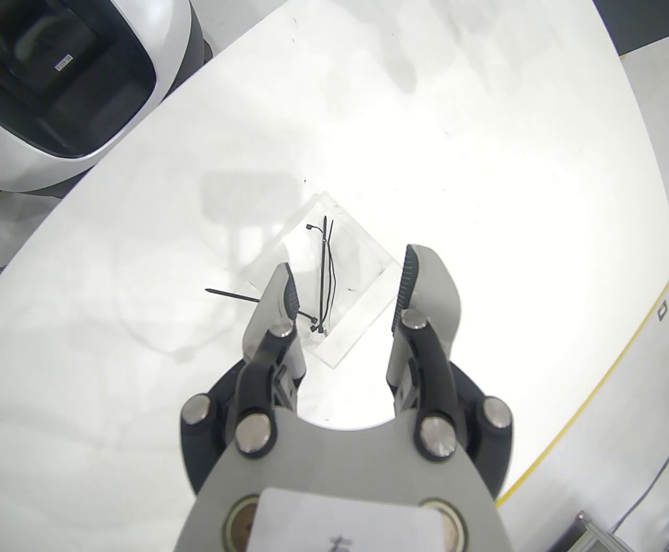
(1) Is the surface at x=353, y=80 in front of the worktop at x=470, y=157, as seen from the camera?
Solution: Yes.
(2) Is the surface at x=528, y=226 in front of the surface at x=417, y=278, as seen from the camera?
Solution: No.
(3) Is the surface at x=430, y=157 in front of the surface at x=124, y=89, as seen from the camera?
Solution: Yes.
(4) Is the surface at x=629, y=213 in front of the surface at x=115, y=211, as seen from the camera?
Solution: No.
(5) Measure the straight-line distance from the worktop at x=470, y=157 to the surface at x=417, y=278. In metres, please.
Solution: 0.192
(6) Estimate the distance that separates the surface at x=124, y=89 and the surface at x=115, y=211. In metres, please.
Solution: 0.522
